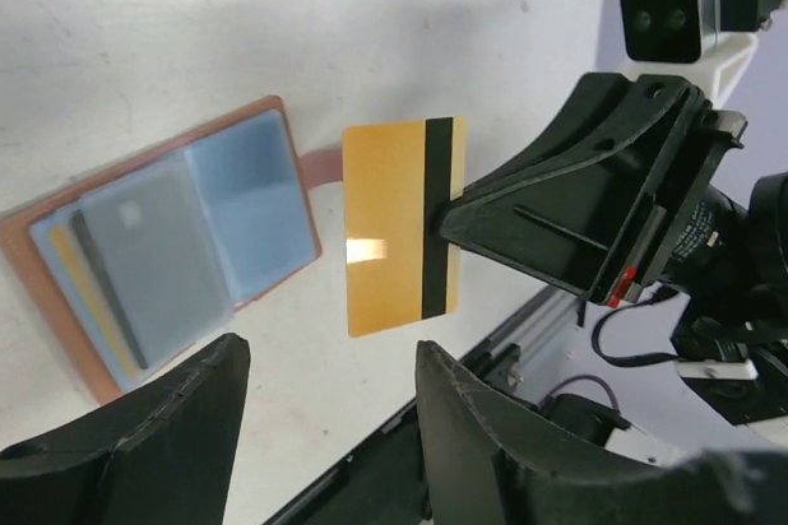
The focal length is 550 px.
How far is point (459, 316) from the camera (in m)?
0.54
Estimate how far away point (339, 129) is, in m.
0.35
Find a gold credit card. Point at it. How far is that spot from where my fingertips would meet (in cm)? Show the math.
Where the fingertips would meet: at (328, 348), depth ≈ 14.9 cm
Gold credit card: at (404, 157), depth ≈ 20.4 cm
Ahead = object depth − fingertip depth = 20.4 − 14.9 = 5.5 cm
Right of the fingertips ≈ 2.6 cm
Down from the fingertips ≈ -6.4 cm
Distance = √(ahead² + right² + down²) = √(5.5² + 2.6² + (-6.4)²) = 8.8 cm
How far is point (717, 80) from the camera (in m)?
0.24
